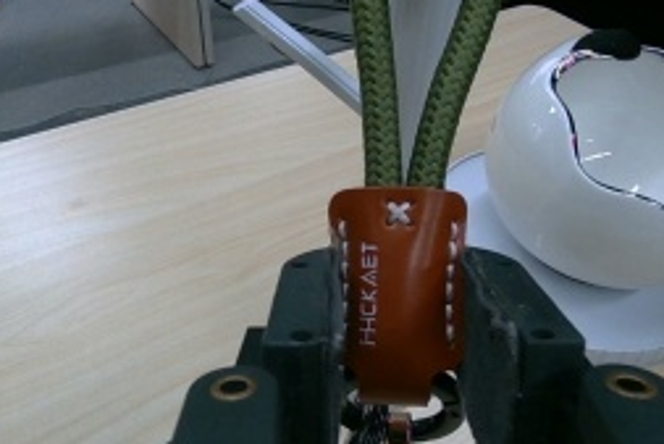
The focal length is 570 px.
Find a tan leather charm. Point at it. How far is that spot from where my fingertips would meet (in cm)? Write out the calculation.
Where the fingertips would meet: pixel (400, 292), depth ≈ 11.4 cm
Tan leather charm: pixel (400, 224), depth ≈ 8.7 cm
Forward = object depth − fingertip depth = 8.7 − 11.4 = -2.7 cm
Right of the fingertips ≈ -0.2 cm
Down from the fingertips ≈ -1.2 cm
Total distance = √(forward² + right² + down²) = √((-2.7)² + (-0.2)² + (-1.2)²) = 3.0 cm
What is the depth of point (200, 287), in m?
0.302
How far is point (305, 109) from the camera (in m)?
0.430
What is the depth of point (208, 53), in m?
1.692
